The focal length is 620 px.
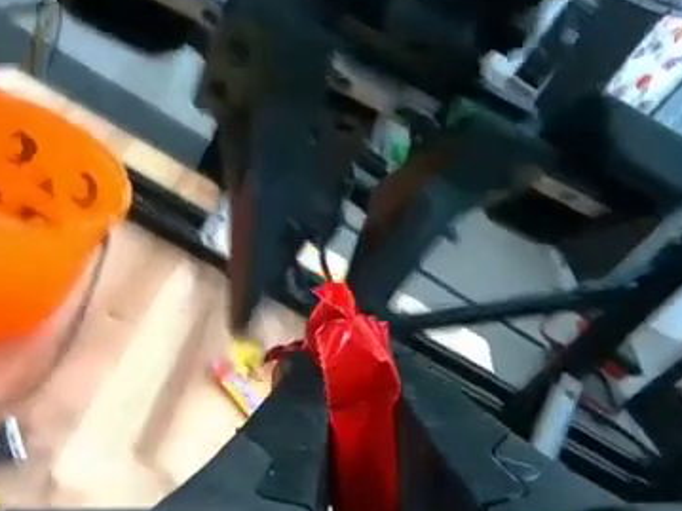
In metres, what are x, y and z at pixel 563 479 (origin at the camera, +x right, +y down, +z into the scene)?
(0.023, 0.023, 0.065)

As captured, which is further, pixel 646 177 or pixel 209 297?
pixel 209 297

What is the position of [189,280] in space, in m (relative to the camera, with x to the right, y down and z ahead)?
(-0.164, 0.027, 0.652)

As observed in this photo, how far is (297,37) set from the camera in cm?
15.2

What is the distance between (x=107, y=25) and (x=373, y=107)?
0.281ft

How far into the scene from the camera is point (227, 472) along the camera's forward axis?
0.209 feet

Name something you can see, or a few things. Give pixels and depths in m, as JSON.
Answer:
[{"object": "red candy", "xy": [356, 439], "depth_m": 0.091}]

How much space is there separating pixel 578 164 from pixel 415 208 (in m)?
0.059

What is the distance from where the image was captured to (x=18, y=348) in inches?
18.26

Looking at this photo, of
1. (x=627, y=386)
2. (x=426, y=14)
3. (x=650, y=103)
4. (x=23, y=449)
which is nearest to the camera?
(x=426, y=14)

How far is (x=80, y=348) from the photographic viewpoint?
1.642 feet

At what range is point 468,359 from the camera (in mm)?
819

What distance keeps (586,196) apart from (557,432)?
593 millimetres

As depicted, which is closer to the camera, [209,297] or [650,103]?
[209,297]

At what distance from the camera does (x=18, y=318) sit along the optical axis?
1.454ft

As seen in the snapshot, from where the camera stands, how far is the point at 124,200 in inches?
18.22

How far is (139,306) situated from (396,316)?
0.976 ft

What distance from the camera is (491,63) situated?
18.7 cm
